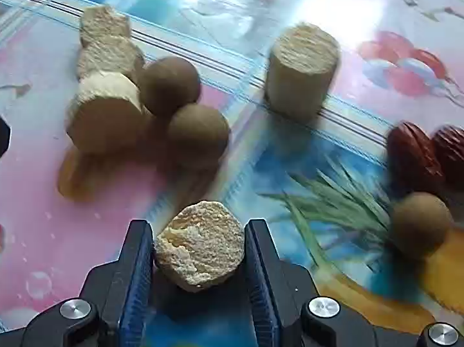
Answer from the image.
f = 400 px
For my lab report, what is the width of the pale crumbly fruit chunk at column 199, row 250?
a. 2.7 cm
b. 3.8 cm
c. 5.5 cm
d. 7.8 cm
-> a
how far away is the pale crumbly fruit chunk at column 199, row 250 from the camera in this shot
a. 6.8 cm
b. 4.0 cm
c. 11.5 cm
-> c
